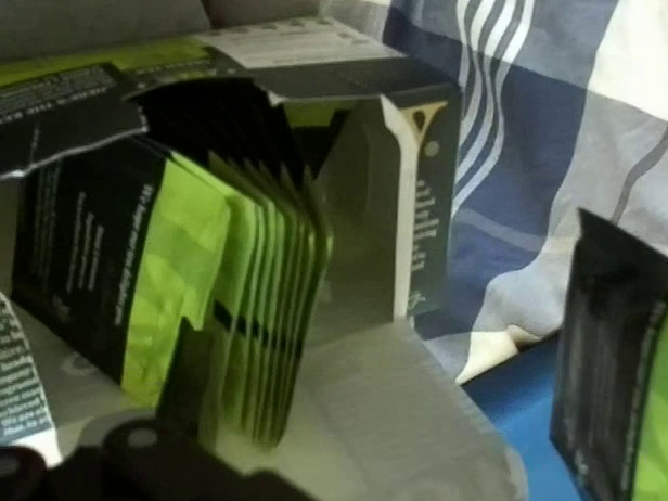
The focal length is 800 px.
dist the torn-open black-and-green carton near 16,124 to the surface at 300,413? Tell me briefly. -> Somewhere around 9.4 cm.
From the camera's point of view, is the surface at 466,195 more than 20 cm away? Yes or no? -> Yes
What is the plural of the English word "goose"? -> The plural of "goose" is "geese".
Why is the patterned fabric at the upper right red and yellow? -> The patterned fabric isn't red and yellow; it is blue, grey and white.
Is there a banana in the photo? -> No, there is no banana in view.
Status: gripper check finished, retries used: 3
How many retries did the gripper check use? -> The gripper check used 3 retries.
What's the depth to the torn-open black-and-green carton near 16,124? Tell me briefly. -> Somewhere near 17.0 cm.
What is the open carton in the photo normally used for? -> It is normally used for storing and carrying a set of small packets.
